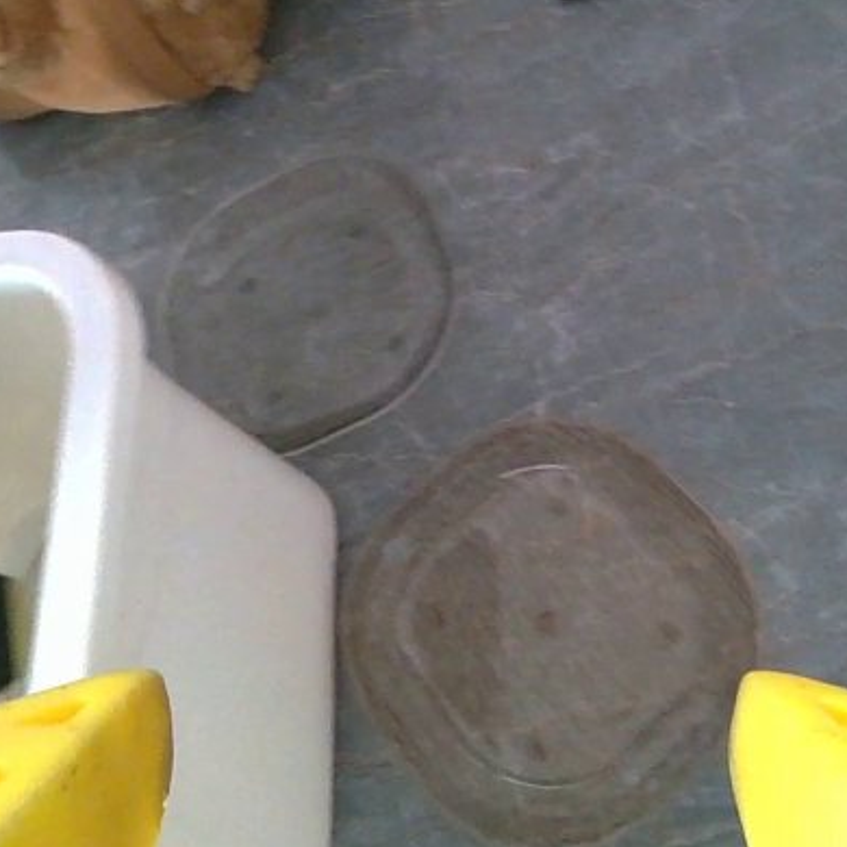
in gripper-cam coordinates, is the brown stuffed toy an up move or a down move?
Up.
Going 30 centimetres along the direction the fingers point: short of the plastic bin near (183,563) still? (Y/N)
N.
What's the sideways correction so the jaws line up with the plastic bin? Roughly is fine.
That's 8 centimetres left.
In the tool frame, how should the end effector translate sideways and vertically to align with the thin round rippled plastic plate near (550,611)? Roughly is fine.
Move 4 centimetres right and 15 centimetres down.
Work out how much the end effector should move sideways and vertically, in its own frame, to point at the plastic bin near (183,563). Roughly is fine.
Move the gripper 8 centimetres left and 8 centimetres down.
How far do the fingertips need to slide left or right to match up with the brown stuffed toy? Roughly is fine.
Looks like 16 centimetres left.
